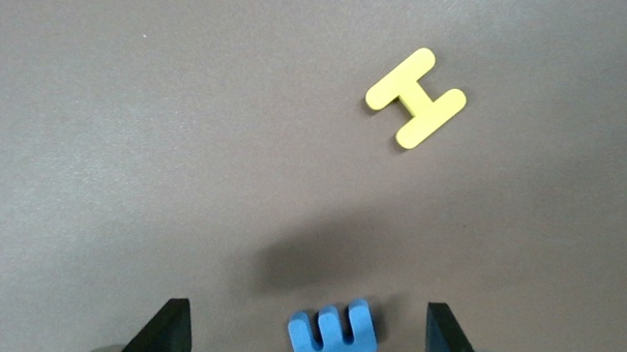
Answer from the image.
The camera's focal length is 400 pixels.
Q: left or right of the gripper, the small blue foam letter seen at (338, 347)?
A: right
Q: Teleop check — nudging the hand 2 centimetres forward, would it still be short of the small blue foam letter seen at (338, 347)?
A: no
